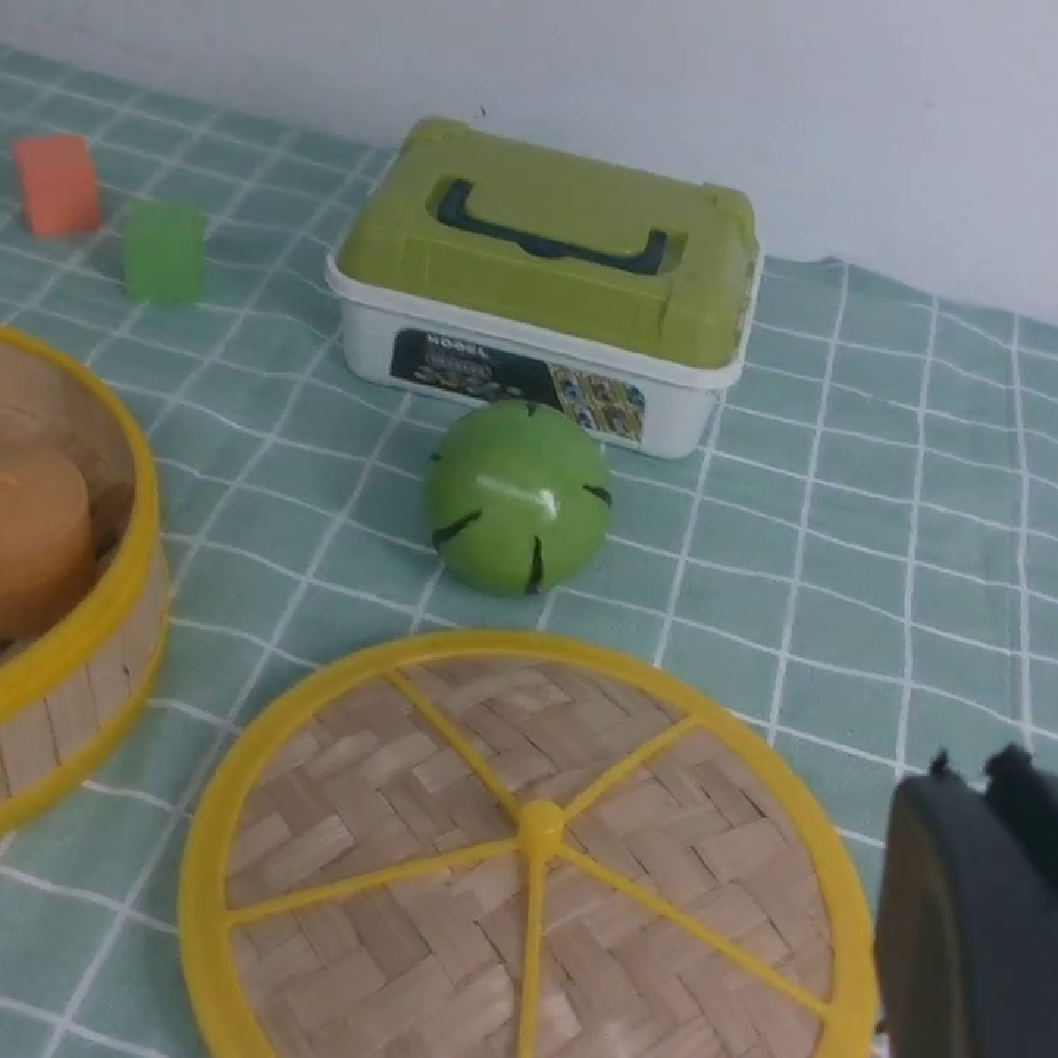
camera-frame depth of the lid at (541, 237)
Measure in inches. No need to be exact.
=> 24 inches, roughly.
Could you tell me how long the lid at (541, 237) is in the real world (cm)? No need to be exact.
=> I make the lid at (541, 237) about 18 centimeters.
